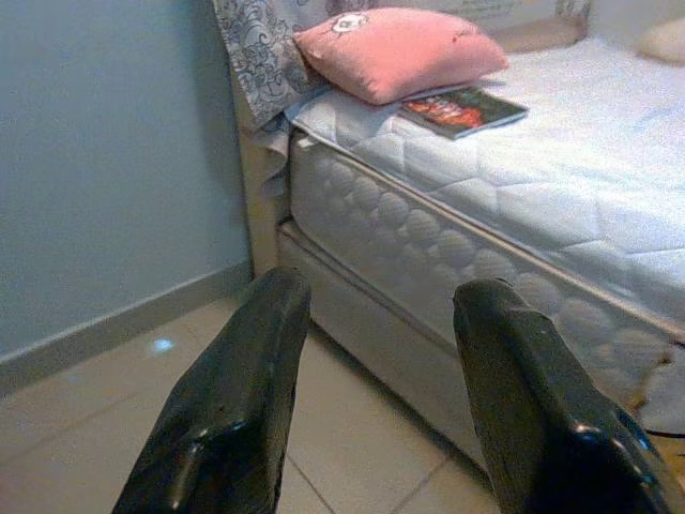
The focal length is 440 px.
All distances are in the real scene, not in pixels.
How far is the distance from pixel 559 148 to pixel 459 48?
31.3 cm

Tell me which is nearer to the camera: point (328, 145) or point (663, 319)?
point (663, 319)

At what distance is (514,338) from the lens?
71 millimetres

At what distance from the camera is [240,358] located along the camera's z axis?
66 millimetres

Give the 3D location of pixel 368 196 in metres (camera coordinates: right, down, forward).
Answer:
(0.043, -0.109, 0.780)

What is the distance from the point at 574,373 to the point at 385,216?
0.702 m

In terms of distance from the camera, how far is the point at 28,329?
940mm

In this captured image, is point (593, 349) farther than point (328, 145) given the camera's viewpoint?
No

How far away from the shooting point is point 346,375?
104.0 centimetres

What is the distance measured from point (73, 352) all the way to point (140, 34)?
718mm

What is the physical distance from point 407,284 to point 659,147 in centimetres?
44.7

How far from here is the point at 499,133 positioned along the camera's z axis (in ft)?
2.349

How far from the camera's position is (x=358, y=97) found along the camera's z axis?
2.760ft

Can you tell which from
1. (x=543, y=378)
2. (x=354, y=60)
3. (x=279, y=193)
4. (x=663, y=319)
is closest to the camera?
(x=543, y=378)

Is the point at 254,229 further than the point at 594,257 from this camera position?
Yes

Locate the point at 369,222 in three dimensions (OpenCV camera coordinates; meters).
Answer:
(0.045, -0.065, 0.795)

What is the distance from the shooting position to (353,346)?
991 mm

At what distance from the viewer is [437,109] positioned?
77.4cm

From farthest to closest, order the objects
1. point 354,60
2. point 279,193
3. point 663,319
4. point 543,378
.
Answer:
point 279,193 > point 354,60 > point 663,319 > point 543,378

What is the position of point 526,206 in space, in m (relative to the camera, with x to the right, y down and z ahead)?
(0.242, -0.070, 0.587)

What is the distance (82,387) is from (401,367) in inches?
28.35

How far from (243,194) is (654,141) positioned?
34.06 inches

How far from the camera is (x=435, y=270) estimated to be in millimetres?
711
